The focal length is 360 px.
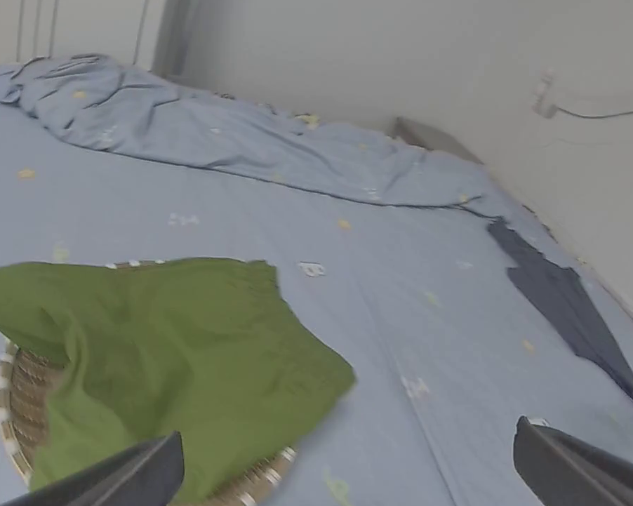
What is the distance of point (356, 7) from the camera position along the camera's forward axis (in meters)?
1.52

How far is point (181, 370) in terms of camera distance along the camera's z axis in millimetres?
305

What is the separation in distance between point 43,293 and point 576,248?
5.079 ft

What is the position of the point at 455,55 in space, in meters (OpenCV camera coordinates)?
(0.746, -1.091, 1.761)

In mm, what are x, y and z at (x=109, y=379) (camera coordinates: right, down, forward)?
(-135, 81, 214)

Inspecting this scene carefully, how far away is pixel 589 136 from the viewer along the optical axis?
3.836ft

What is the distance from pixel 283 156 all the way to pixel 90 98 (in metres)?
0.47

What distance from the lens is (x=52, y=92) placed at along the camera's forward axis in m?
0.69

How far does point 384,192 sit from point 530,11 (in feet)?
4.96

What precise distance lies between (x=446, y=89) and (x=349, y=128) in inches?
45.88

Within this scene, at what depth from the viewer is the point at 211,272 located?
373 mm

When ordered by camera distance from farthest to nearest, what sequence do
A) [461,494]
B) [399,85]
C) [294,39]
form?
[399,85]
[294,39]
[461,494]

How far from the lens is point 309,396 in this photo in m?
0.29

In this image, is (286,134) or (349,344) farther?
(286,134)

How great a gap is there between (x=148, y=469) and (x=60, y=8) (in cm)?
134.9

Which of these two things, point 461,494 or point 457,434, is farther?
point 457,434

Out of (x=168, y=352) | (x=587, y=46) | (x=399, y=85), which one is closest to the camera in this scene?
(x=168, y=352)

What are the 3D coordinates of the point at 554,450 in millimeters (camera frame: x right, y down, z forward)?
(57, 48, 70)

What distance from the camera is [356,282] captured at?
2.039ft

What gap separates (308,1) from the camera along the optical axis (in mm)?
1460

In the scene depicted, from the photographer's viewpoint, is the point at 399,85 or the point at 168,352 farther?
the point at 399,85

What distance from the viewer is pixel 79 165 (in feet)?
2.00

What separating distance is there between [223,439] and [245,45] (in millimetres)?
1715
